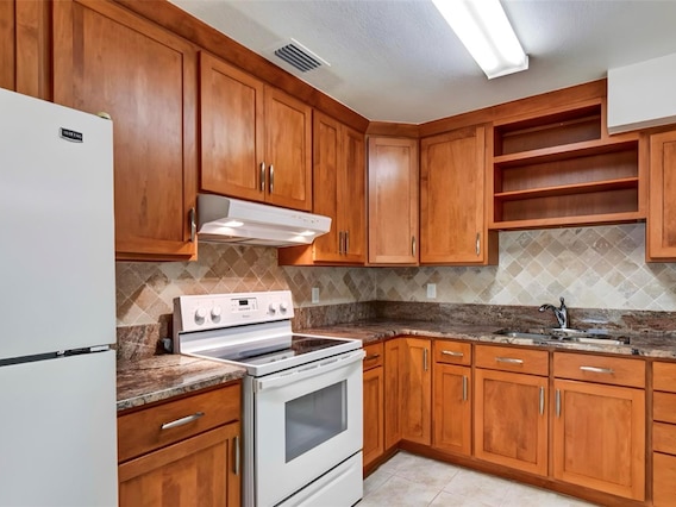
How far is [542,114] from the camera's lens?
260cm

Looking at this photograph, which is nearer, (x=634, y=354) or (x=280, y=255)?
(x=634, y=354)

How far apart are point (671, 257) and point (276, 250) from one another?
7.42ft

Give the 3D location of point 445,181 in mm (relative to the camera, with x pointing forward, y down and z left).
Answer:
(2996, -526, -788)

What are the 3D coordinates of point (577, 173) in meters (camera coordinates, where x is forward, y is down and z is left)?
(2.74, -0.54, -1.62)

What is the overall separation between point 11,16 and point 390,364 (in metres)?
2.47

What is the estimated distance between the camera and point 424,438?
280 centimetres

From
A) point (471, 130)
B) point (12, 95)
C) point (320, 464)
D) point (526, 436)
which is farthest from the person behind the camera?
point (471, 130)

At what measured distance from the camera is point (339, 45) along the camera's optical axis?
201 centimetres

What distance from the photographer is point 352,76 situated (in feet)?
7.67

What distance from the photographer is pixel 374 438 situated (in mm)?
2579

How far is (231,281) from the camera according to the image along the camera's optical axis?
7.84ft

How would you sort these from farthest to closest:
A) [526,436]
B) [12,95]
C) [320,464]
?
1. [526,436]
2. [320,464]
3. [12,95]

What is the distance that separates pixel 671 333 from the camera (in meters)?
2.43

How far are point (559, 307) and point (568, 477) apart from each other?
104cm

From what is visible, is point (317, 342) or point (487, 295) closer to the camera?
point (317, 342)

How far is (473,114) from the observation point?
112 inches

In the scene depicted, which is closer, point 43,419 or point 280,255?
point 43,419

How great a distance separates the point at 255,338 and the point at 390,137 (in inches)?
69.1

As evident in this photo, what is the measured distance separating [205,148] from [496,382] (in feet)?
6.96

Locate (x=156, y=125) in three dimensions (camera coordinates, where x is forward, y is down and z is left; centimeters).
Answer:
(171, -52, 74)

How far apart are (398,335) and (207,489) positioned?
1.58m

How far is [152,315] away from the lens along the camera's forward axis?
2.01m
